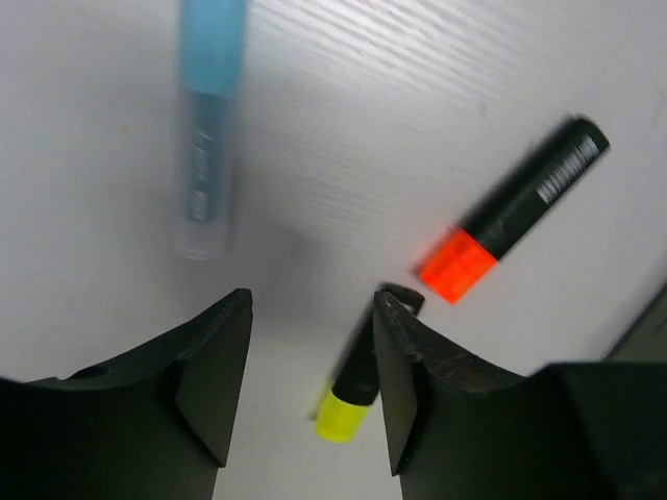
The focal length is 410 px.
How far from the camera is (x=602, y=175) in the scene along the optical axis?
204 mm

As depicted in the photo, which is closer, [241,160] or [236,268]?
[241,160]

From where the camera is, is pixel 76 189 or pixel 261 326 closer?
pixel 76 189

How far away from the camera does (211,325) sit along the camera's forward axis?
0.10 m

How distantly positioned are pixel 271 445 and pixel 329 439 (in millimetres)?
44

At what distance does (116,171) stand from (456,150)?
15.4cm

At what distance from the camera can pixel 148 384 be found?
66 millimetres

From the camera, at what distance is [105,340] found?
0.22 meters

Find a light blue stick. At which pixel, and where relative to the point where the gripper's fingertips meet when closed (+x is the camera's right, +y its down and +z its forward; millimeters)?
(210, 125), offset (-43, -70, 20)

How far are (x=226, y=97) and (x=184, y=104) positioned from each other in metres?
0.02

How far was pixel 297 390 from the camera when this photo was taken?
0.806 ft

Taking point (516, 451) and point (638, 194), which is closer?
point (516, 451)

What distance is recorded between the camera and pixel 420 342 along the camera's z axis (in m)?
0.09

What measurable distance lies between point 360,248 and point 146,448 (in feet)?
0.50

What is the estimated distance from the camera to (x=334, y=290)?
0.22 m

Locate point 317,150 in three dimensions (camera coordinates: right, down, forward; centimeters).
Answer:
(-0.4, -4.6, 18.3)

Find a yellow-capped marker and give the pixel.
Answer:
[349,400]

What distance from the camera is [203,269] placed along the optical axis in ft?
0.67

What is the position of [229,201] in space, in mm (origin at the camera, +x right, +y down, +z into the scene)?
(-44, -24, 190)

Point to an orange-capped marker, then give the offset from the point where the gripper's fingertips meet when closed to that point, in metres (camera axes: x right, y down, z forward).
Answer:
(516, 209), offset (0.095, -0.037, 0.042)
